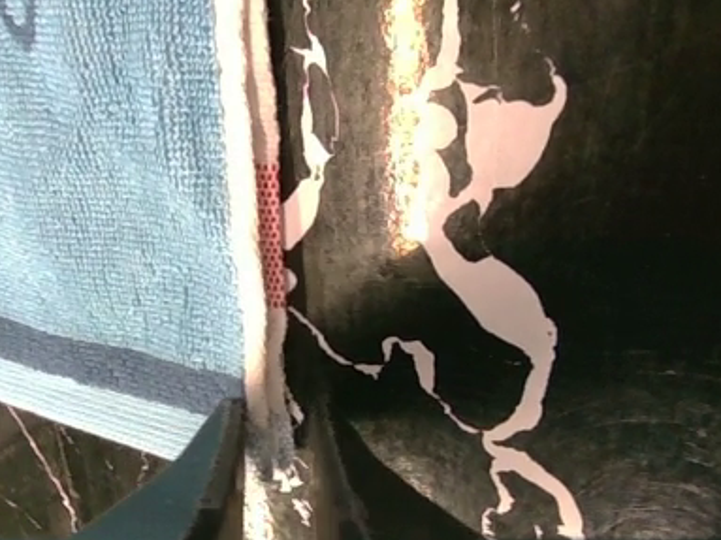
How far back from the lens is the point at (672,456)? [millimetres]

124 mm from the camera.

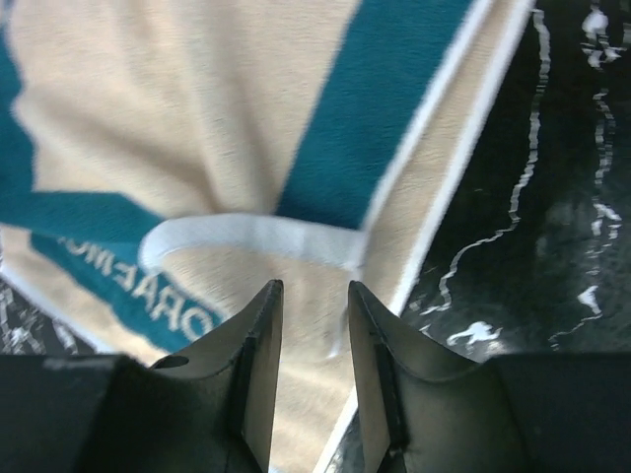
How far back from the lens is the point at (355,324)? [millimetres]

135 mm from the camera.

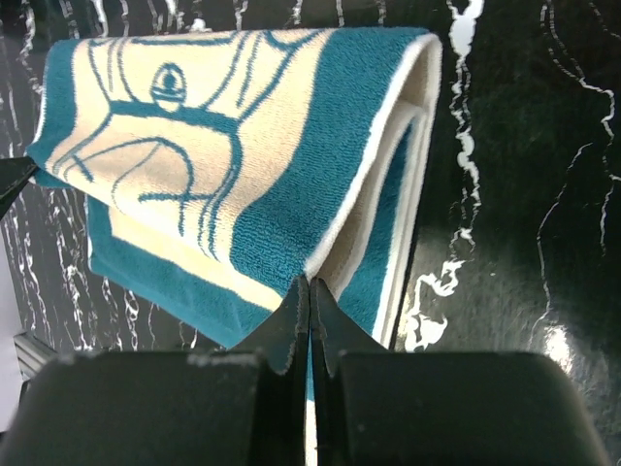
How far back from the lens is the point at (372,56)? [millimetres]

169 mm from the camera.

